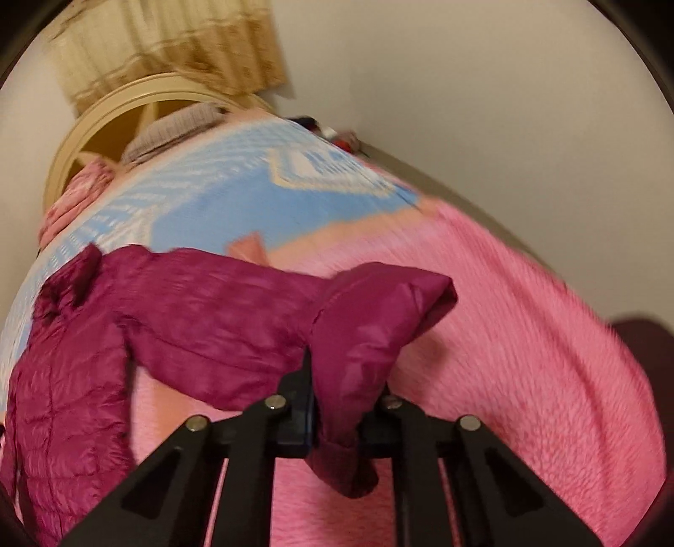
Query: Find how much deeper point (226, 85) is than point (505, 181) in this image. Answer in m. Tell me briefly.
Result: Just about 0.292 m.
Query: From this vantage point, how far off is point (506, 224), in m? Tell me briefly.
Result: 0.911 m from the camera.
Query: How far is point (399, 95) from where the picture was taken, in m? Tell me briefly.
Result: 1.073 m.
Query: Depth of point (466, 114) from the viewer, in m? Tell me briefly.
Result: 0.794 m.
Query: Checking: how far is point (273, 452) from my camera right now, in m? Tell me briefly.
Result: Estimated at 0.063 m.
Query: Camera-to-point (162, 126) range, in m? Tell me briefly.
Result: Its depth is about 0.941 m.
